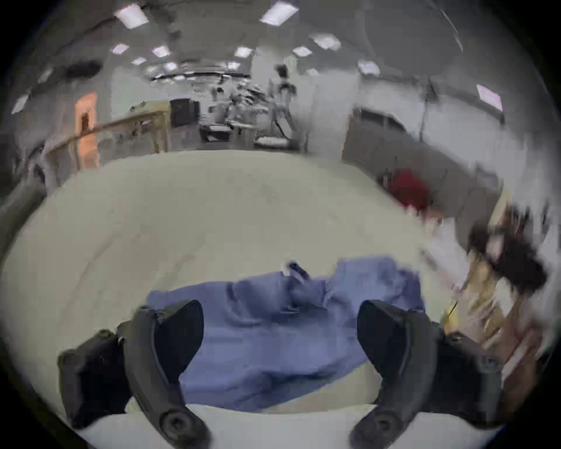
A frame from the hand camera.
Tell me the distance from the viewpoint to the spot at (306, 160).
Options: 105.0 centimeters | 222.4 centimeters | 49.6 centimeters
105.0 centimeters
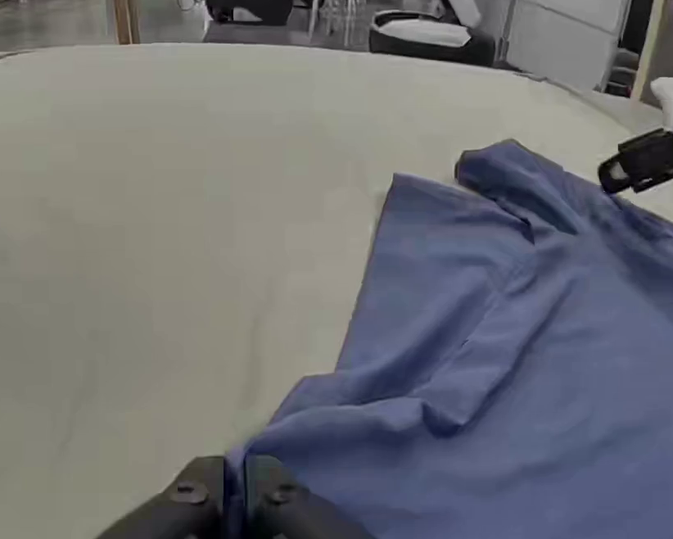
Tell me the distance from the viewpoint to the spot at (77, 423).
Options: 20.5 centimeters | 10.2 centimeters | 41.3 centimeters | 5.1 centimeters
20.5 centimeters
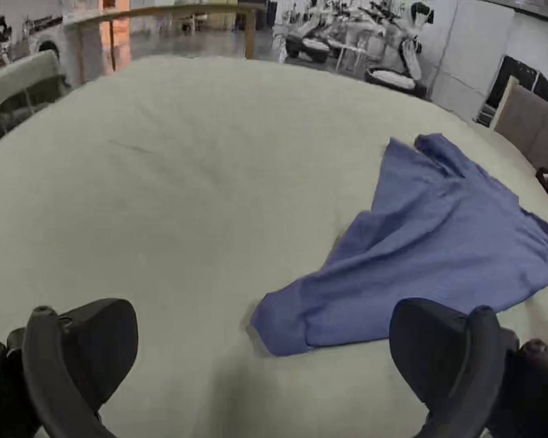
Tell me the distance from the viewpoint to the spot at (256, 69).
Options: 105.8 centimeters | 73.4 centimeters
73.4 centimeters
